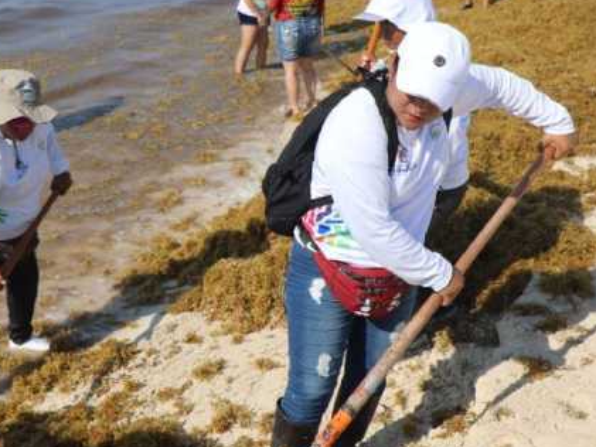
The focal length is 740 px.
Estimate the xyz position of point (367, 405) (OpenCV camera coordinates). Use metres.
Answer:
(0.31, 0.82, 3.46)

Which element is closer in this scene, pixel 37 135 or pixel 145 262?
pixel 37 135

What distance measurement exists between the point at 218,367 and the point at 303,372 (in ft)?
5.50

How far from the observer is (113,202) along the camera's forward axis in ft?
24.8

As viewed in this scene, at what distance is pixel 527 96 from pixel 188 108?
288 inches

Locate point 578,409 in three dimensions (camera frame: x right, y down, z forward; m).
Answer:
(1.46, 0.97, 4.11)

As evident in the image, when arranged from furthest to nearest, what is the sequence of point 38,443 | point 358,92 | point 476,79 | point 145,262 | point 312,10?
point 312,10 > point 145,262 > point 38,443 > point 476,79 > point 358,92

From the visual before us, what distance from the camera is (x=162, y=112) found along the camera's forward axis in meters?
10.2

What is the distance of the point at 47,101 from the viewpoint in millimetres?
10781

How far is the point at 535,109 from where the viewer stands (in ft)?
12.0

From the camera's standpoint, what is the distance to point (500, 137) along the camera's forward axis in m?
6.94

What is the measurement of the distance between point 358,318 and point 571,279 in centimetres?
240

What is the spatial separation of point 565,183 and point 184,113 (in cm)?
536

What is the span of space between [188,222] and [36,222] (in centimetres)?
272

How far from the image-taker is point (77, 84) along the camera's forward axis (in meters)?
11.3

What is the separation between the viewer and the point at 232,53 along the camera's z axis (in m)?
13.2

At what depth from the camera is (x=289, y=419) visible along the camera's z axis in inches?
133

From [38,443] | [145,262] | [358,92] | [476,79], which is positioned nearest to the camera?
[358,92]

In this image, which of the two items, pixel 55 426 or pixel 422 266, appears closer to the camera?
pixel 422 266

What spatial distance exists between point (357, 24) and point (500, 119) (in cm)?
844

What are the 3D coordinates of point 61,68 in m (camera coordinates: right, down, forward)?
(-4.04, -2.65, 12.15)

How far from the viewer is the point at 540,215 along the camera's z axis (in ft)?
19.0
